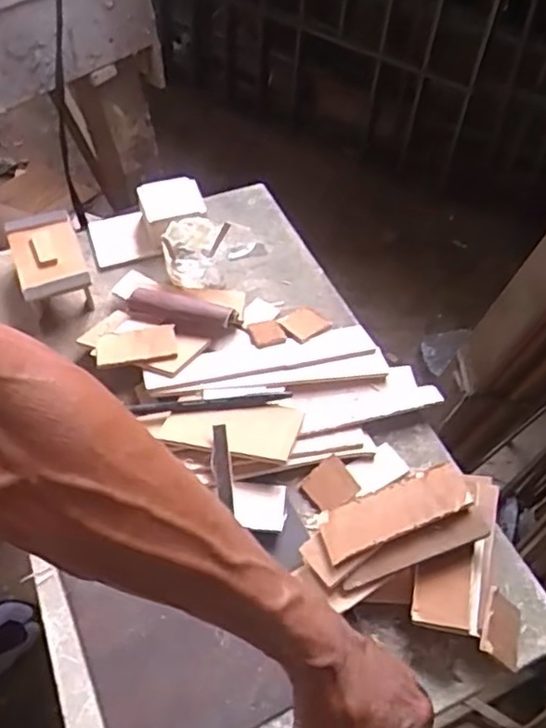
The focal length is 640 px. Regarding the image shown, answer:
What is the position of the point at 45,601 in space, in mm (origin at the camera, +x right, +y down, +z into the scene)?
(-168, 175, 483)

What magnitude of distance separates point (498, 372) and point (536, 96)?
0.865 metres

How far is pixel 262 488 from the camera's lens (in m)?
0.522

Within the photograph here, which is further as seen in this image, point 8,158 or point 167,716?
point 8,158

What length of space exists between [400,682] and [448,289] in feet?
3.719

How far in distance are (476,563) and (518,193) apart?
1.454 metres

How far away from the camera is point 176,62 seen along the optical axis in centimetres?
195.8

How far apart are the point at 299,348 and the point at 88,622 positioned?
29.0cm

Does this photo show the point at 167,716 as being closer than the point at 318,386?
Yes

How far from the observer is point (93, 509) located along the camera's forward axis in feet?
0.882

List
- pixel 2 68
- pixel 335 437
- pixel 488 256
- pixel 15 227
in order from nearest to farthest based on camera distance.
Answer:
pixel 335 437 < pixel 15 227 < pixel 2 68 < pixel 488 256

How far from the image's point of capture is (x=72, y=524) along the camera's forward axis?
0.268 metres

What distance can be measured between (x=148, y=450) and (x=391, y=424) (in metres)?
0.332

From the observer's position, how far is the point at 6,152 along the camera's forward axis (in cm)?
173.3

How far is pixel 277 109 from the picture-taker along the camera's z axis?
191.6 centimetres

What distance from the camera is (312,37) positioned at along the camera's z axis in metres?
1.601

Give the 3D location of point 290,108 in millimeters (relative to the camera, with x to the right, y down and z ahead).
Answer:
(51, -762, 1893)

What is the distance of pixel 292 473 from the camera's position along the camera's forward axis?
0.541 m

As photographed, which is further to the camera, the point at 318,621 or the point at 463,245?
the point at 463,245

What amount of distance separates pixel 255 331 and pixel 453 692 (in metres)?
0.343

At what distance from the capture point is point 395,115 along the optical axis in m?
1.687

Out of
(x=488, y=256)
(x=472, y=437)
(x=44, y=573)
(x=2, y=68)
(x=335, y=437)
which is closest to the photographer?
(x=44, y=573)

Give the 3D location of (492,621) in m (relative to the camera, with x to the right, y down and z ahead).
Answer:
(0.152, 0.178, 0.448)
